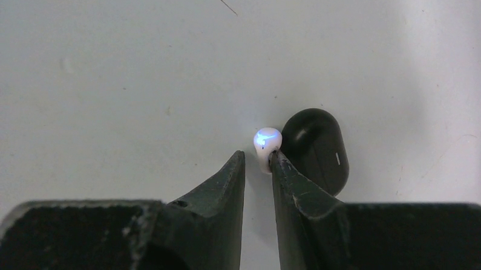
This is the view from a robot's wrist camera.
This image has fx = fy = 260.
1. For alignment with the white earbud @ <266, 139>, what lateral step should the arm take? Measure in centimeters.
0.5 centimetres right
